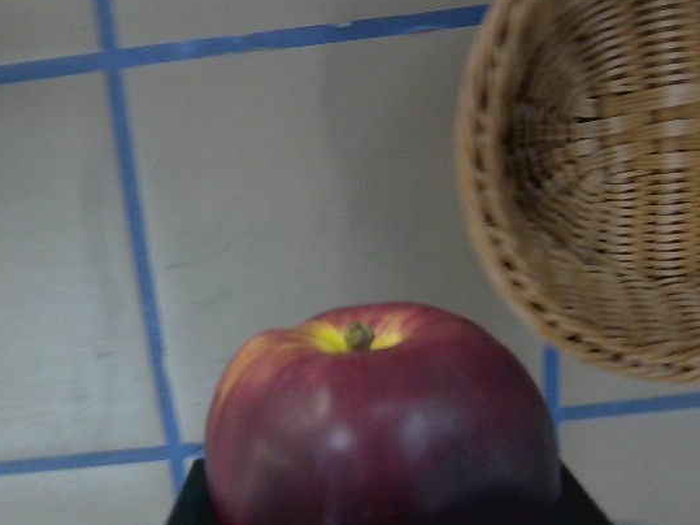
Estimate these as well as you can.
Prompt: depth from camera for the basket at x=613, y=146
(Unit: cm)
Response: 33.3 centimetres

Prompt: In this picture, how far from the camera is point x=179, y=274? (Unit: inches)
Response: 13.8 inches

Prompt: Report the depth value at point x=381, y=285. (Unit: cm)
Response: 35.5 centimetres

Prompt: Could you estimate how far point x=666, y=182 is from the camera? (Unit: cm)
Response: 33.9 centimetres

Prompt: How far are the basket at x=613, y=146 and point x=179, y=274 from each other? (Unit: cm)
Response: 25.6 centimetres

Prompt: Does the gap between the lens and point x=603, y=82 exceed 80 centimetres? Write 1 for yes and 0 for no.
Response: 0

